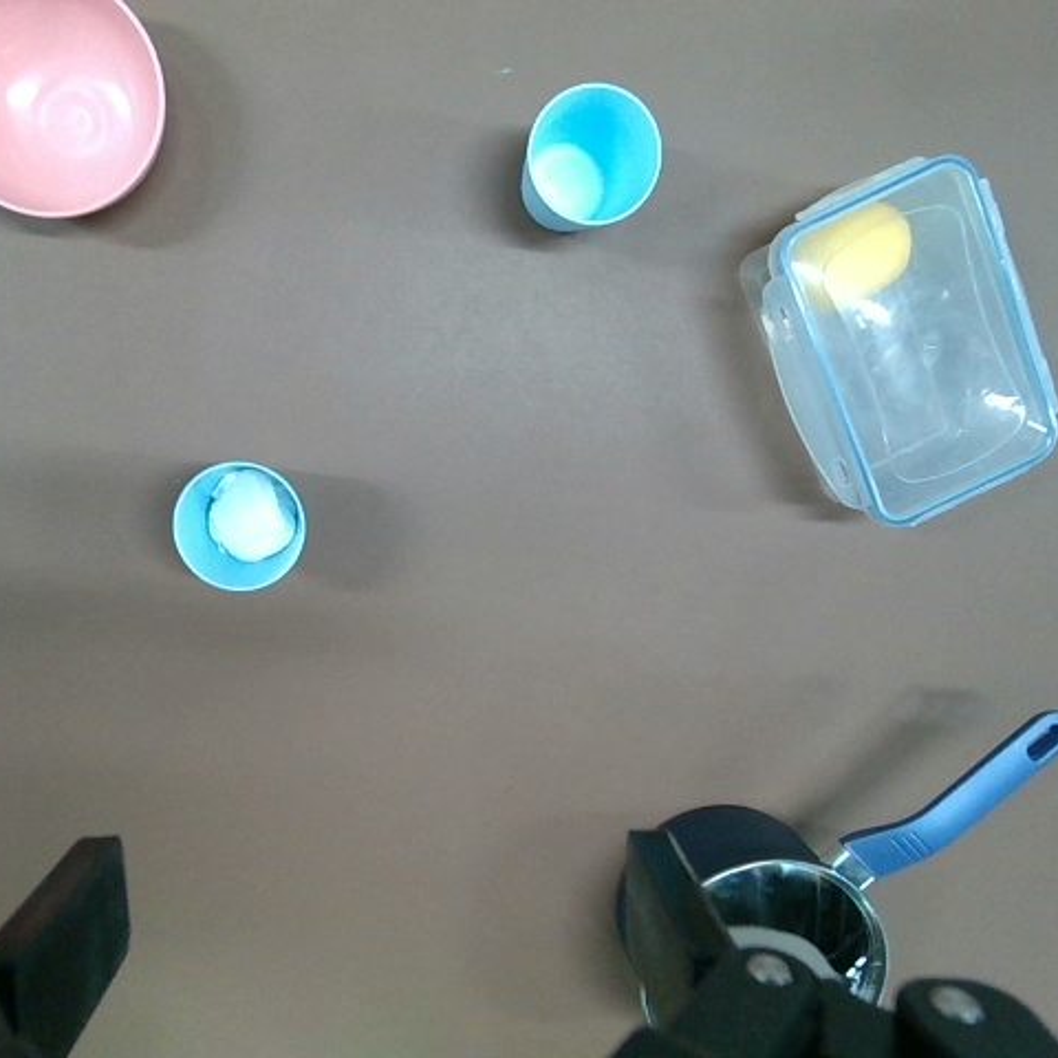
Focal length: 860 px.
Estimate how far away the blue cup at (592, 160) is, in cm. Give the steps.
True size ≈ 8.4 cm
Opposite edges: (592, 84), (592, 225)
Size in pixels = 225 - 84 = 141 px
Depth = focal length × true size / size in pixels = 860 × 8.4 / 141 = 51.2 cm
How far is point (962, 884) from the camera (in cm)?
66.4
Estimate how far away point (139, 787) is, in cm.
60.4
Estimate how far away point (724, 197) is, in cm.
56.3
